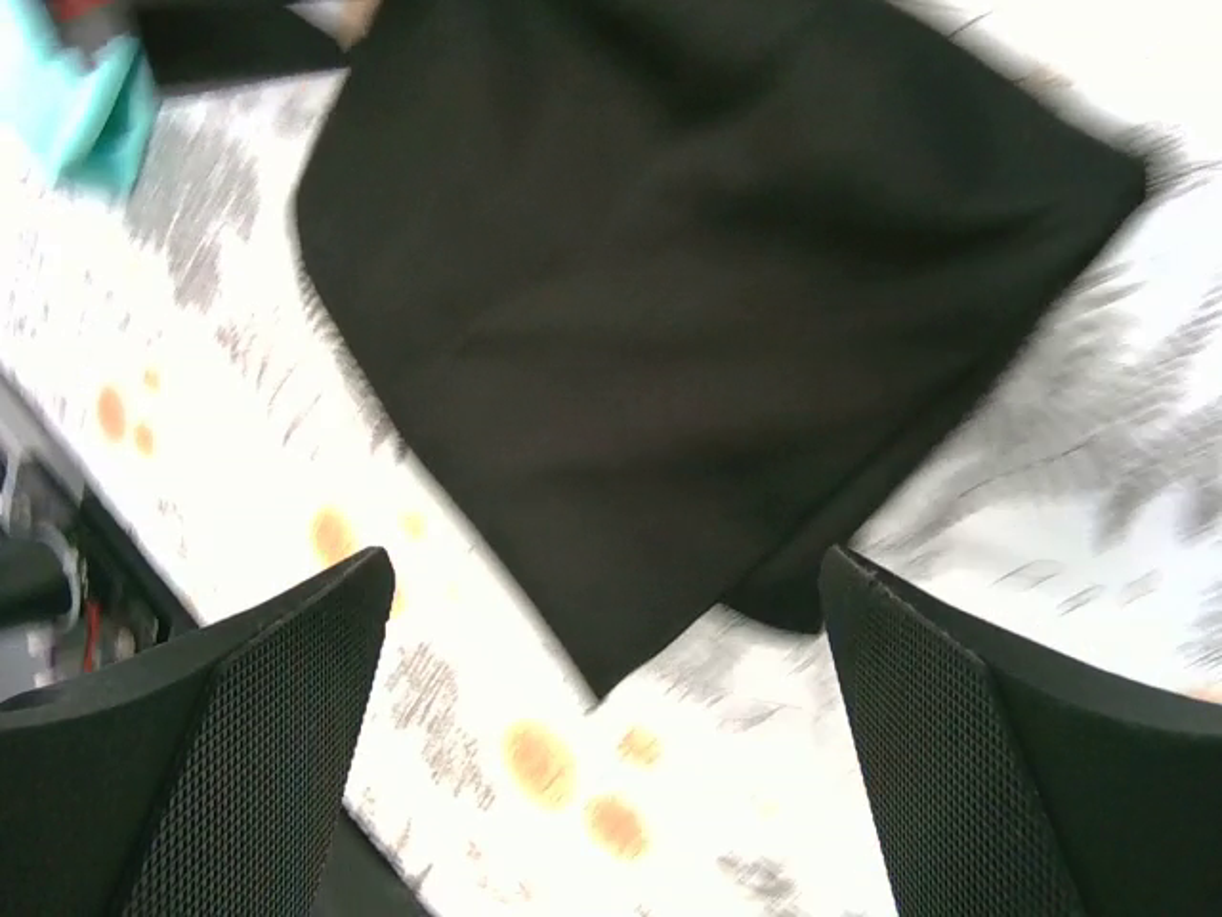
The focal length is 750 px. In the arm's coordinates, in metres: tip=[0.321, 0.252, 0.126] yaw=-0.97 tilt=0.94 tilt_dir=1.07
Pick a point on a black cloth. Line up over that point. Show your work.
Black cloth: at (673, 268)
Going straight down, the gripper lands at: (777, 508)
Gap right in the image ≈ -0.038 m
Gap up in the image ≈ 0.078 m
Image right, in the arm's axes = (cos(yaw), sin(yaw)) = (cos(-0.97), sin(-0.97)) = (0.565, -0.825)
Image up, in the arm's axes = (-sin(yaw), cos(yaw)) = (0.825, 0.565)
Move = gap right * image right + gap up * image up = -0.038 * (0.565, -0.825) + 0.078 * (0.825, 0.565) = (0.043, 0.075) m
New position = tip + move = (0.321, 0.252) + (0.043, 0.075) = (0.364, 0.327) m
Distance to move = sqrt(0.043^2 + 0.075^2) = 0.086 m
Already lined up (within 0.02 m)? 0.086 >= 0.02, so no
